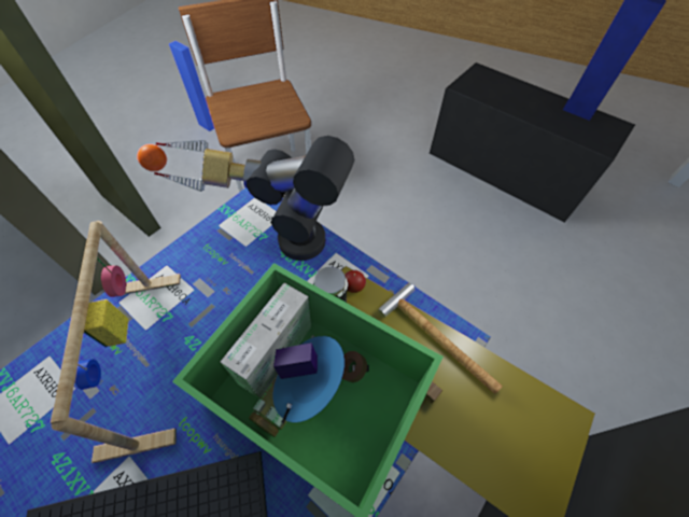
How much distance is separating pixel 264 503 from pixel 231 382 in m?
0.248

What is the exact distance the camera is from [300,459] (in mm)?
752

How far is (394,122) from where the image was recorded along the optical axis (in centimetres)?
248.8

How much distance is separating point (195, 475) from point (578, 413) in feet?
2.651

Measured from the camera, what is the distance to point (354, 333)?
32.58 inches

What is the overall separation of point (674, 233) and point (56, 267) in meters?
3.188

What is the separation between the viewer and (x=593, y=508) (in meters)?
0.728

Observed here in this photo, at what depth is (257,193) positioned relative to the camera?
0.990 meters

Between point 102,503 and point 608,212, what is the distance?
2.459 metres

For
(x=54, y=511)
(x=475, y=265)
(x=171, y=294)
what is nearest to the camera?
(x=54, y=511)

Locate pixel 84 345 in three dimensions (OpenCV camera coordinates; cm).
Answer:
(-61.8, 20.6, 88.5)

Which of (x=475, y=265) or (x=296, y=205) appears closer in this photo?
(x=296, y=205)

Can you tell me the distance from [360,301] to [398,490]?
824 mm

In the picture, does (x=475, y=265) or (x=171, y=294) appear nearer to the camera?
(x=171, y=294)

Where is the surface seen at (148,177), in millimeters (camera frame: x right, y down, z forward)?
(-1153, -477, 2183)

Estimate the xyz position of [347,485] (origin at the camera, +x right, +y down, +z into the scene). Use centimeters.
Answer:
(0.5, 44.3, 72.8)

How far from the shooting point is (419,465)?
1.371 metres

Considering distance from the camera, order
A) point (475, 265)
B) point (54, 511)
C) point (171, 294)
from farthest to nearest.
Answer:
point (475, 265) > point (171, 294) > point (54, 511)

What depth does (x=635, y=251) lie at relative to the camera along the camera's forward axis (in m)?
1.917

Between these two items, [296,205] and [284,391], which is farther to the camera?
[296,205]

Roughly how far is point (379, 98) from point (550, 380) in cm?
206.0

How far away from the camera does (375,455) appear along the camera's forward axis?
757 millimetres

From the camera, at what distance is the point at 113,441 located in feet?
2.212
